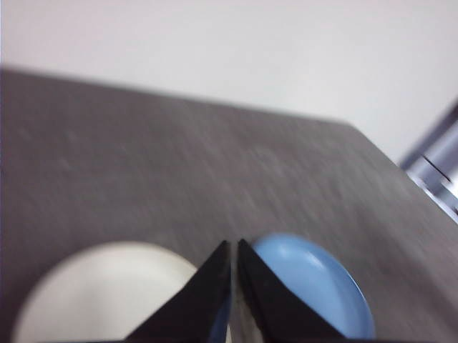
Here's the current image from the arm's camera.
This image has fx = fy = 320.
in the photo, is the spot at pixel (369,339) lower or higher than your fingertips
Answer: Lower
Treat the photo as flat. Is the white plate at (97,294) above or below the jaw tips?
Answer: Below
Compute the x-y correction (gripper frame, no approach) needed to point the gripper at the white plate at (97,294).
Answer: Left by 14.8 cm / down by 17.5 cm
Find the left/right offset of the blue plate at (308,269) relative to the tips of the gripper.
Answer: Right by 11.4 cm
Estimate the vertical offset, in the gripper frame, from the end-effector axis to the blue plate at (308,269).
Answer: Down by 25.2 cm
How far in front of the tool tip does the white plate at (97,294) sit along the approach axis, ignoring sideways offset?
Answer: Roughly 17.7 cm
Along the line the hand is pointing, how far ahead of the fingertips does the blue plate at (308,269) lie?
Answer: Roughly 32.0 cm
